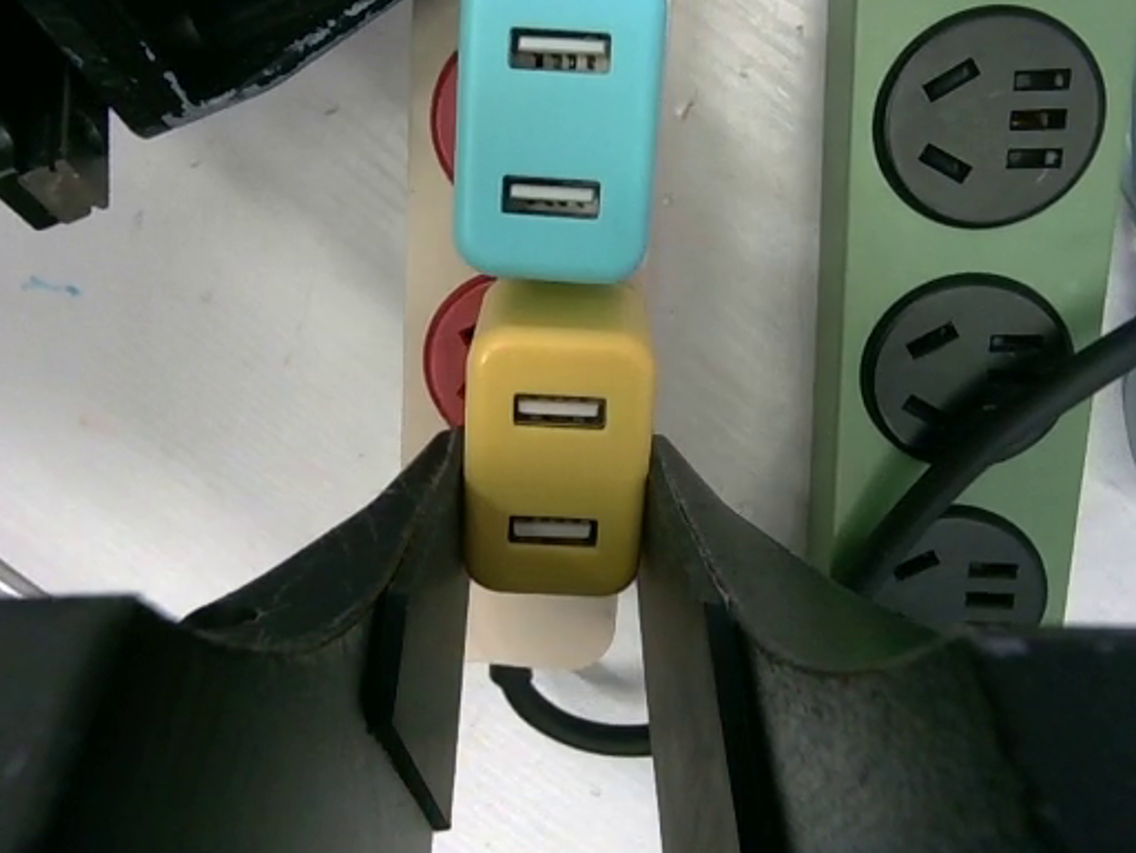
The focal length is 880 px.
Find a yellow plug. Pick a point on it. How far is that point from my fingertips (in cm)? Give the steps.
Where the fingertips would meet: pixel (554, 455), depth ≈ 14.9 cm
Yellow plug: pixel (561, 353), depth ≈ 12.0 cm
Ahead = object depth - fingertip depth = 12.0 - 14.9 = -2.9 cm
Right of the fingertips ≈ 0.1 cm
Down from the fingertips ≈ -1.8 cm
Straight-line distance = sqrt(ahead^2 + right^2 + down^2) = sqrt((-2.9)^2 + 0.1^2 + (-1.8)^2) = 3.4 cm
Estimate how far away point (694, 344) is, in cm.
19.5
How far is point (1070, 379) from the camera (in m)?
0.145
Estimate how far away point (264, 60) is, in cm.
13.0
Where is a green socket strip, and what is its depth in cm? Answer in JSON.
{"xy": [975, 127], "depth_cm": 14.6}
